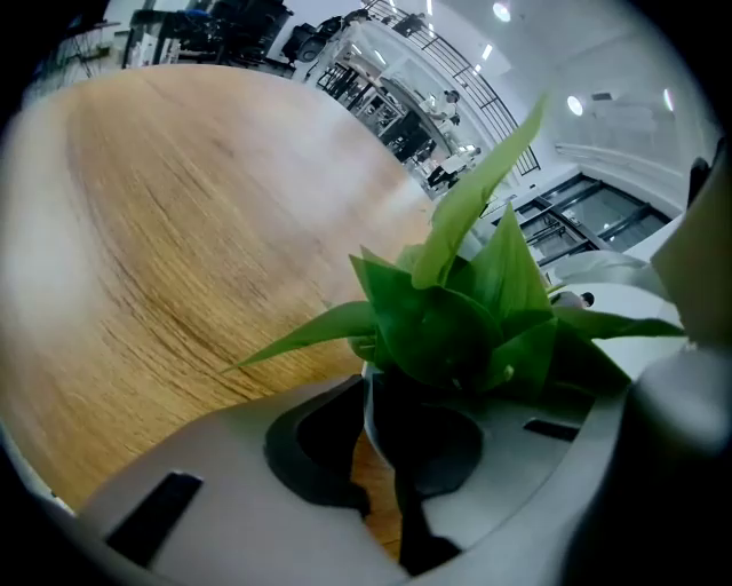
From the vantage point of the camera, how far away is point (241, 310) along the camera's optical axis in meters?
0.096

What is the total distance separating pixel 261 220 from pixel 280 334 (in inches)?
3.83

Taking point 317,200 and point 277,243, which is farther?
point 317,200

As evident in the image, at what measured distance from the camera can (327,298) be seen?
5.70 inches

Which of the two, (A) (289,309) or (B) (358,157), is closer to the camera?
(A) (289,309)

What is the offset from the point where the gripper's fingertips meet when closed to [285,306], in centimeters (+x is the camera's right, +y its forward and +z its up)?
(-6.5, 0.7, 4.3)

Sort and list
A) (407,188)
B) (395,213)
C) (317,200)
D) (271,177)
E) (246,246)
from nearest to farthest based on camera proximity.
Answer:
1. (246,246)
2. (271,177)
3. (317,200)
4. (395,213)
5. (407,188)

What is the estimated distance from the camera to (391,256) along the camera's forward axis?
9.79 inches

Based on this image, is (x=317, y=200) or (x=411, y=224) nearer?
(x=317, y=200)

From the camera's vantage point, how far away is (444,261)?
0.093 metres

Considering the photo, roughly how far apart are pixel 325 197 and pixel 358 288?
0.126m

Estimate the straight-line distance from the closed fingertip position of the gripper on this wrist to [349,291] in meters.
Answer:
0.081

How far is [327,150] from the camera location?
0.846 feet

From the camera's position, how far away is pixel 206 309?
3.18 inches

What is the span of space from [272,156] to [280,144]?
0.041m

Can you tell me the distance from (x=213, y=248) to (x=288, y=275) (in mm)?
58

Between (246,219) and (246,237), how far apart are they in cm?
1.9

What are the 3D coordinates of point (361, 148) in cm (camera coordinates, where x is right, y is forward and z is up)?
(-1.0, 39.5, 39.7)

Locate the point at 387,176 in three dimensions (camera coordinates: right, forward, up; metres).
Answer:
(0.059, 0.417, 0.314)

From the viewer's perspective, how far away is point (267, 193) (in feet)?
0.461

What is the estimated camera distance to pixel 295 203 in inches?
6.36

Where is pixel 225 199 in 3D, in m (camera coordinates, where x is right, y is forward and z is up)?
(-0.116, 0.110, 0.077)

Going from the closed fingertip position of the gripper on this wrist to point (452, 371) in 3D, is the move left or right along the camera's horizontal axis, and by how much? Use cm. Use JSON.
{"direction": "right", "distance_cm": 4.2}

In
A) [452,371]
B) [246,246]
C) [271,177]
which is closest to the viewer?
[452,371]

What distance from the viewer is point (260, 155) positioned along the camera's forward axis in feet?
0.494

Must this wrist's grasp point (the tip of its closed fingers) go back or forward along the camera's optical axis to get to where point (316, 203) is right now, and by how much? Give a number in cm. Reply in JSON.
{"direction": "forward", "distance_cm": 7.2}

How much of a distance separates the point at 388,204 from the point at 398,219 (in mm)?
38
